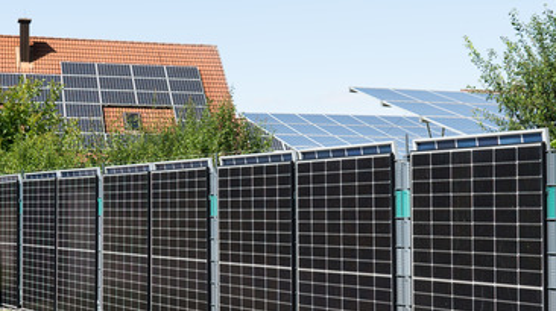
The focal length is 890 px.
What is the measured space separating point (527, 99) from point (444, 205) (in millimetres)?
10553

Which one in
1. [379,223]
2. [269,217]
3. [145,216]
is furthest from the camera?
[145,216]

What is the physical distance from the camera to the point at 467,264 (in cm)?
766

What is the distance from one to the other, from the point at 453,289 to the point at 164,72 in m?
37.1

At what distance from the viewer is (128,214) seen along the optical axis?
43.7 feet

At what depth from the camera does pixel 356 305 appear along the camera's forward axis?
8.91 meters

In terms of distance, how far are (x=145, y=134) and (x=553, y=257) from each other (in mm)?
17513

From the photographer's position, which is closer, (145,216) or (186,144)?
(145,216)

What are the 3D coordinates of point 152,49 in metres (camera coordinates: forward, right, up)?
(50.42, -6.91, 5.87)

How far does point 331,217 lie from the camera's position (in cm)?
928

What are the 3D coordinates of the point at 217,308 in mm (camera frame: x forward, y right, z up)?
(11296, -762, -1957)

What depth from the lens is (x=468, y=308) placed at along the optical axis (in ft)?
25.0

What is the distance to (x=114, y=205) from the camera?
13708 millimetres

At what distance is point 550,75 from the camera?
17685 millimetres

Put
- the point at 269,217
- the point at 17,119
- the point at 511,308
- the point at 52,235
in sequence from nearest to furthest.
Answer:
the point at 511,308 → the point at 269,217 → the point at 52,235 → the point at 17,119

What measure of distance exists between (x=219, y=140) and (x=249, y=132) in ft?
3.88

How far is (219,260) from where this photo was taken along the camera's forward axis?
11190 millimetres

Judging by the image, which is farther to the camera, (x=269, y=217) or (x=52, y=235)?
(x=52, y=235)

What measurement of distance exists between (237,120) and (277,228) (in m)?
16.6

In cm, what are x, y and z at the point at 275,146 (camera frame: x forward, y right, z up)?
(2096, -4, 21)

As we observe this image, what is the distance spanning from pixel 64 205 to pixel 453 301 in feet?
29.8

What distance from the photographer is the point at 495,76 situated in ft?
61.7

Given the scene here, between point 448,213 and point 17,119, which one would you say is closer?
point 448,213
